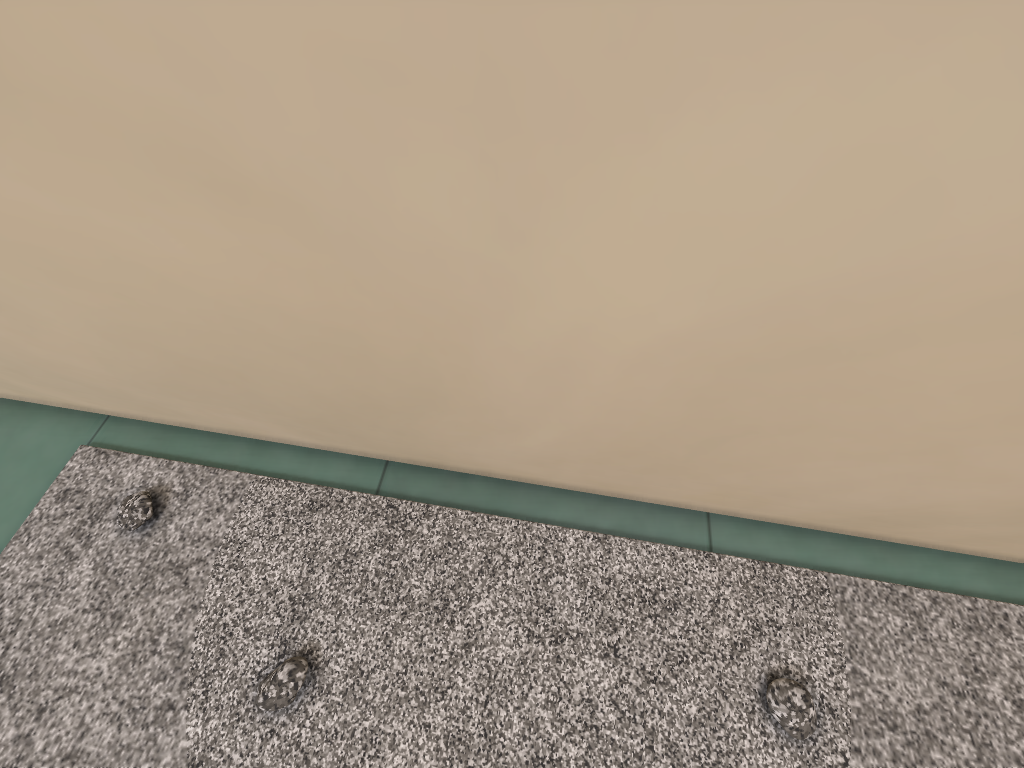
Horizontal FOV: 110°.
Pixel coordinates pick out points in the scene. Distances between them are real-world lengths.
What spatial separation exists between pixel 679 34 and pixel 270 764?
616 mm

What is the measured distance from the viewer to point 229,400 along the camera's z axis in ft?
1.25

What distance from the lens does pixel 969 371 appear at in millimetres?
158

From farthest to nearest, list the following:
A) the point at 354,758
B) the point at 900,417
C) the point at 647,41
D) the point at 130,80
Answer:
the point at 354,758, the point at 900,417, the point at 130,80, the point at 647,41

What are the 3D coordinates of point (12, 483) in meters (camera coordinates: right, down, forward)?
(-0.708, 0.141, 0.509)

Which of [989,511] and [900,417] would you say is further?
[989,511]

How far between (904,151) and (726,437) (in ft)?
0.67

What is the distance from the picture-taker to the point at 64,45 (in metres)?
0.10

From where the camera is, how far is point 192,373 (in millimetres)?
324

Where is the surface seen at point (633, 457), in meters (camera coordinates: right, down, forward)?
(0.113, 0.068, 0.333)

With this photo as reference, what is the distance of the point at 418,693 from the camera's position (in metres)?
0.39

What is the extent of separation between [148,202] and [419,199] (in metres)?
0.12

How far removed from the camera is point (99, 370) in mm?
361

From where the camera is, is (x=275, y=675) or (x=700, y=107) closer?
(x=700, y=107)

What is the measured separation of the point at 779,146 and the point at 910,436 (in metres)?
0.23

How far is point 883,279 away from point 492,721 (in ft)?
1.62

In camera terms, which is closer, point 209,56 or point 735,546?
point 209,56

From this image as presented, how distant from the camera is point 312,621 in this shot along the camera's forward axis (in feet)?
1.39

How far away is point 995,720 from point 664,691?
0.34m

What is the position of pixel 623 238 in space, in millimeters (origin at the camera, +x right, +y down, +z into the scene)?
(39, -51, 126)

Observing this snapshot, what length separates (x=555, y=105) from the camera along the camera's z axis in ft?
0.31

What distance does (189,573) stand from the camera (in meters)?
0.45

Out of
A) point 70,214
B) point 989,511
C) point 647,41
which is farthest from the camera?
point 989,511
